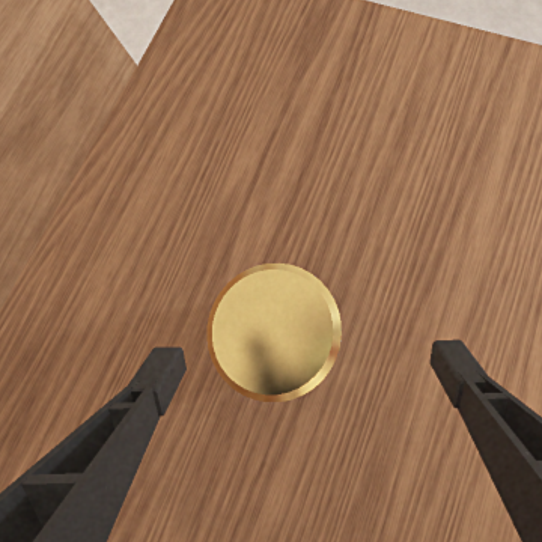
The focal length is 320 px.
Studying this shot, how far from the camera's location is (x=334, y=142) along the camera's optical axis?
0.960 ft

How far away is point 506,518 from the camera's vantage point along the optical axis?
0.224m

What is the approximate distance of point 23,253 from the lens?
61.9 cm

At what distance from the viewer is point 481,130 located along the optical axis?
268 mm

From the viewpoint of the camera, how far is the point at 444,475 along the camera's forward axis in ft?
0.775

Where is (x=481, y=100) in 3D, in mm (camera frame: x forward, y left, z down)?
(272, -203, -165)

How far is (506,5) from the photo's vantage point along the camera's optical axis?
89.3 centimetres

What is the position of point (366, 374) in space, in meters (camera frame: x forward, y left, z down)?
(0.257, -0.082, 0.081)

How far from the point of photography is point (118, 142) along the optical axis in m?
0.334

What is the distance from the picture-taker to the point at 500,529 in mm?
224

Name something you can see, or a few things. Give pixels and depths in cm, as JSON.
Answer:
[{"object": "can", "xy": [274, 331], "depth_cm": 15.5}]
